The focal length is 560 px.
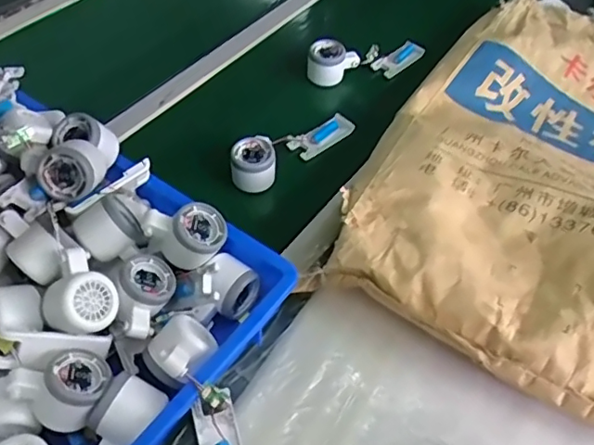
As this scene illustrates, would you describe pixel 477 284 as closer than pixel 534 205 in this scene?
Yes

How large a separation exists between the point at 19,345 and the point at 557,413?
0.52 meters

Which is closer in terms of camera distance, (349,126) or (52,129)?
(52,129)

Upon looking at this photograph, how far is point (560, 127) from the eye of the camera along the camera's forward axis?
0.84 meters

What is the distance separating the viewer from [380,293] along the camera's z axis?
60.2 cm

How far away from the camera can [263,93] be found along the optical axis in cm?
92.4

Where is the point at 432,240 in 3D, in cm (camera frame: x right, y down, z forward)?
(14.5, 1.9, 60.3)

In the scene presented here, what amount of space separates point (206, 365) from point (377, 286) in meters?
0.20

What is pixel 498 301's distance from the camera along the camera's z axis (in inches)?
22.52

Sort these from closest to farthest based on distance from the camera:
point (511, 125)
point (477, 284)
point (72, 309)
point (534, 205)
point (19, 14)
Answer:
point (72, 309), point (477, 284), point (534, 205), point (511, 125), point (19, 14)

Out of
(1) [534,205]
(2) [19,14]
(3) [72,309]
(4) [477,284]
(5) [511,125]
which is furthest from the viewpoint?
(2) [19,14]

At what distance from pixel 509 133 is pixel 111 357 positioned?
58.2cm

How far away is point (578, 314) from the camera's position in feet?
1.81

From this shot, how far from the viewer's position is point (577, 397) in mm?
543

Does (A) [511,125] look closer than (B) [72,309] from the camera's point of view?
No

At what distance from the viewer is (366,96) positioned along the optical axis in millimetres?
920

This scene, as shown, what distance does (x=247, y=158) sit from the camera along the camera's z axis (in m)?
0.74

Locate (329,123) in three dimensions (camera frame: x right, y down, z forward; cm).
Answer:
(4.9, -14.8, 83.8)

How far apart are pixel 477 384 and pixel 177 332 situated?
30.9 cm

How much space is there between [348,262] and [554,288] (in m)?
0.21

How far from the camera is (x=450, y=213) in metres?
0.63

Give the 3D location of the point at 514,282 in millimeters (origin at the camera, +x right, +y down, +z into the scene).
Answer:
(232, 64, 597)

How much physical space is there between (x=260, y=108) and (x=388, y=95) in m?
0.21
